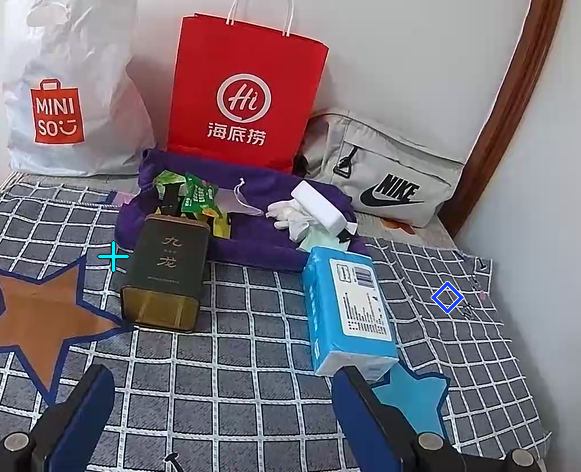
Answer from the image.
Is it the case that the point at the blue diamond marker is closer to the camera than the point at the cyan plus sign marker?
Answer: no
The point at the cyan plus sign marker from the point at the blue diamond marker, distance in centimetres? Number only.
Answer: 53.3
